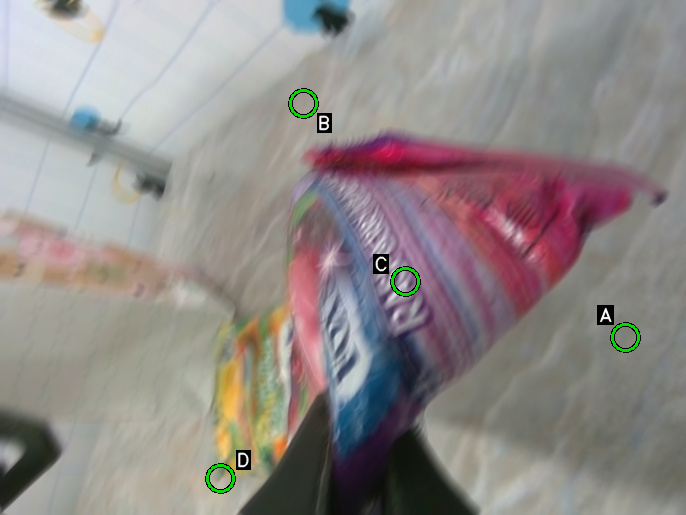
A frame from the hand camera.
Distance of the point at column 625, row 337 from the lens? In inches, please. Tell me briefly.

The camera is 6.8 in from the point at column 625, row 337.

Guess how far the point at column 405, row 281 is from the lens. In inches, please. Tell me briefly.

It's 2.7 in away.

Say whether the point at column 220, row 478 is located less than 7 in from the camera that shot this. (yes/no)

No

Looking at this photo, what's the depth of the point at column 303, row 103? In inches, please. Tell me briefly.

The depth is 18.2 in.

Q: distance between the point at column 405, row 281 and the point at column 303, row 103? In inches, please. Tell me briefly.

Around 17.0 in, point to point.

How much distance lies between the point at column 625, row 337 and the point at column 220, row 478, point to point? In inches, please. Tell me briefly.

Approximately 13.9 in.

